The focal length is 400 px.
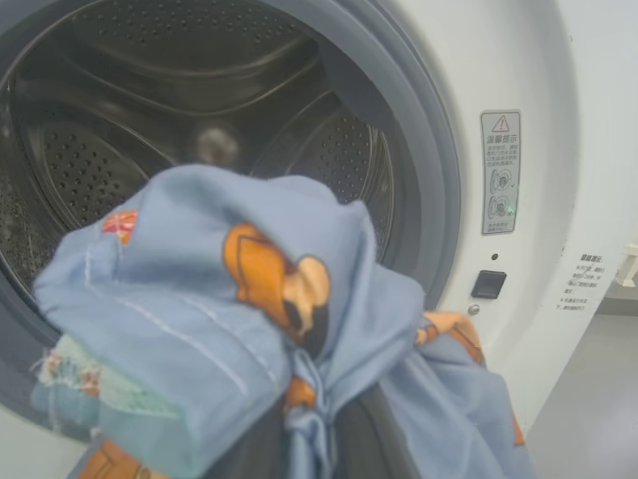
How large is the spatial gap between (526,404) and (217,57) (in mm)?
463

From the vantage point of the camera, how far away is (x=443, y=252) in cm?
25.5

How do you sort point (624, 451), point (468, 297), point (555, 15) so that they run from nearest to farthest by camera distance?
point (555, 15) → point (468, 297) → point (624, 451)

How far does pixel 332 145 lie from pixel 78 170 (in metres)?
0.308

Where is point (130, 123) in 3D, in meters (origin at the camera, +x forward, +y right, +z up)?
(0.451, -0.217, 0.134)

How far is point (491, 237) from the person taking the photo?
0.856 feet

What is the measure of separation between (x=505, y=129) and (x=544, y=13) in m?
0.061

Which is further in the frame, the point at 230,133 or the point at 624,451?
the point at 624,451

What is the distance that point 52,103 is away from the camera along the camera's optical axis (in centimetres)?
41.6

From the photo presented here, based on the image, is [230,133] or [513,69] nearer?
[513,69]

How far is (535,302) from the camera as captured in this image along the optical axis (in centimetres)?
27.9

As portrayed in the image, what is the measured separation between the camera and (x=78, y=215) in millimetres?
478

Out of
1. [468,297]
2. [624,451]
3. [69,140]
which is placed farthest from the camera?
[624,451]

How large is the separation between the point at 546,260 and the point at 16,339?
0.357 m

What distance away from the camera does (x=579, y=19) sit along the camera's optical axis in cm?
19.3

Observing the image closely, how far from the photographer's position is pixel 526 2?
0.635 ft

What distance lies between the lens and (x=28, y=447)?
0.840 feet

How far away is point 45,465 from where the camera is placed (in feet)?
0.873

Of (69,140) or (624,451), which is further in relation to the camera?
(624,451)

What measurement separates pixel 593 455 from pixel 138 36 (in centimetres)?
100.5

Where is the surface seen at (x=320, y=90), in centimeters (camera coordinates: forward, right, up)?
(46.6, 0.3, 17.7)

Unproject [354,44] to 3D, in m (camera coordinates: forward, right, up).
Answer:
(0.189, 0.017, 0.094)

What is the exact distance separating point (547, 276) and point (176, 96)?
41.7 cm
